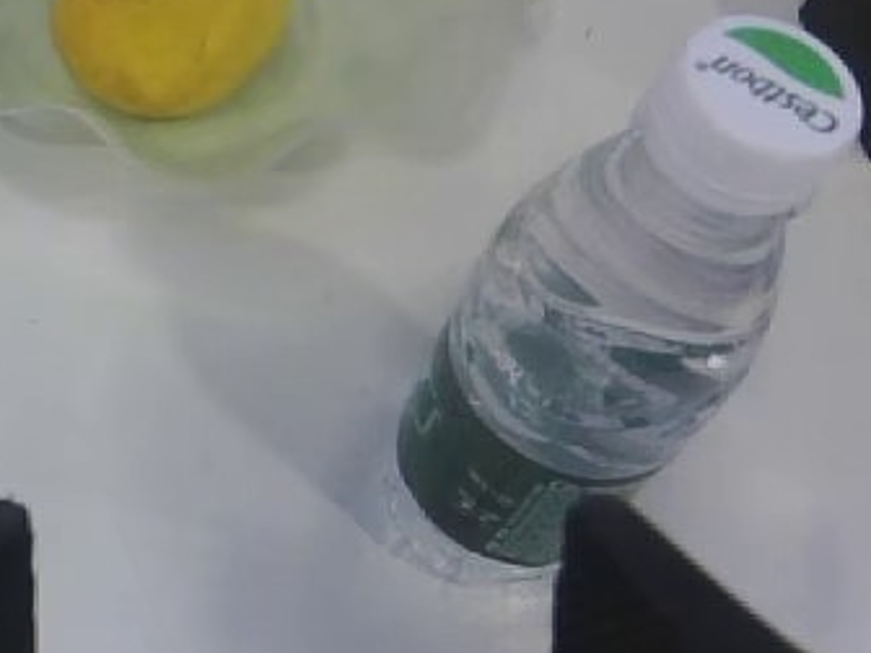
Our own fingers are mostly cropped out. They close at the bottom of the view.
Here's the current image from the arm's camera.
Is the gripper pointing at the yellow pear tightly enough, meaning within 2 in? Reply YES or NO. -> YES.
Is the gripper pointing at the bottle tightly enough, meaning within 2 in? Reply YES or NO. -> NO.
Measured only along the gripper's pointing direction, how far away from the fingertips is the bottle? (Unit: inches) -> 4.8 in.
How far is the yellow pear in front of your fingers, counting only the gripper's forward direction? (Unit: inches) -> 10.3 in.
